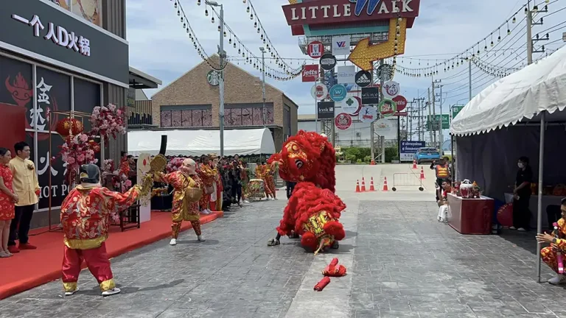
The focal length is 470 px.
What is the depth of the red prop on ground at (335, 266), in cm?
610.9
